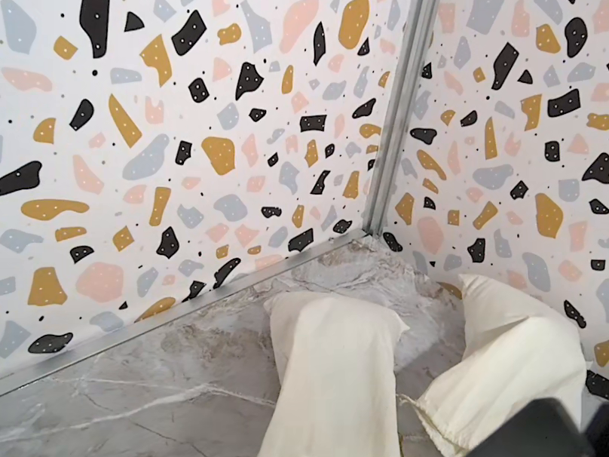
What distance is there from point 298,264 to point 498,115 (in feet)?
1.185

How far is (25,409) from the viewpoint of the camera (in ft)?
1.727

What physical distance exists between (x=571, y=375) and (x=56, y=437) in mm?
570

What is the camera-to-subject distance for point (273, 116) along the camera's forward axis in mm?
684

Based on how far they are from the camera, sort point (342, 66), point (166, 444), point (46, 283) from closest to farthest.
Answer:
point (166, 444)
point (46, 283)
point (342, 66)

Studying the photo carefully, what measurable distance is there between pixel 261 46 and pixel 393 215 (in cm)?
41.2

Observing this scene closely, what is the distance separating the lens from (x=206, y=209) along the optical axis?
675 millimetres

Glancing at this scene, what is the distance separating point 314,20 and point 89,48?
11.21 inches

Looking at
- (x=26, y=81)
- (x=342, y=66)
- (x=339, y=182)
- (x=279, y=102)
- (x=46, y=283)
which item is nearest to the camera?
(x=26, y=81)

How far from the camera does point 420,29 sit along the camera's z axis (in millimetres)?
772

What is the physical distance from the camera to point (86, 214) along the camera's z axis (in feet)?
1.846

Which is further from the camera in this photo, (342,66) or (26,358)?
(342,66)

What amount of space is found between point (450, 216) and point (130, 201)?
503 millimetres

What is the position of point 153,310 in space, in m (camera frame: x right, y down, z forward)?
(-0.203, 0.106, 0.688)

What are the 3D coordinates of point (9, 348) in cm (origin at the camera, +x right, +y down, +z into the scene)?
(-32.6, 12.6, 56.7)

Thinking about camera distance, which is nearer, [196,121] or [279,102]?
[196,121]

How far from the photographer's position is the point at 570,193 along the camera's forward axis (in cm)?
68.6

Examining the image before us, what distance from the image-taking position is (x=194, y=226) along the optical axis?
674 millimetres

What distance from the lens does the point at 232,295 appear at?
712 millimetres

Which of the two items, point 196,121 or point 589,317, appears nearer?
point 196,121

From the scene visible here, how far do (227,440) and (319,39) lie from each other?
47.5 cm

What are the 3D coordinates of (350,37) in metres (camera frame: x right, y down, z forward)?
(0.065, -0.244, 0.714)

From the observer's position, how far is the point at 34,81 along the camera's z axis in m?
0.474
